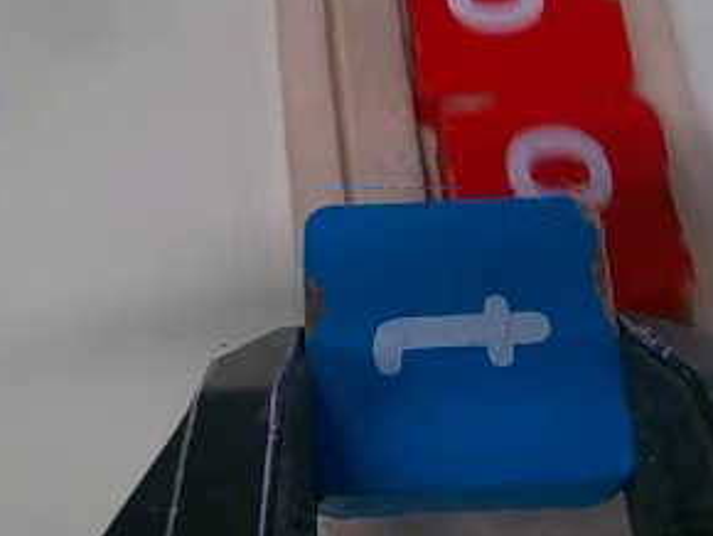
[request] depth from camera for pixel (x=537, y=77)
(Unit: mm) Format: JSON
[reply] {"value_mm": 134}
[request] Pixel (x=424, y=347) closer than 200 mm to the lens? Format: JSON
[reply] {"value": true}
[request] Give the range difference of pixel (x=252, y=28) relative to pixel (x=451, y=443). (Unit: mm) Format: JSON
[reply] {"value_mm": 55}
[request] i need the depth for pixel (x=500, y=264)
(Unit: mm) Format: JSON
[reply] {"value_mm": 98}
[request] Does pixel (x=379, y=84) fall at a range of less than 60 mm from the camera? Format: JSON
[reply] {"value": false}
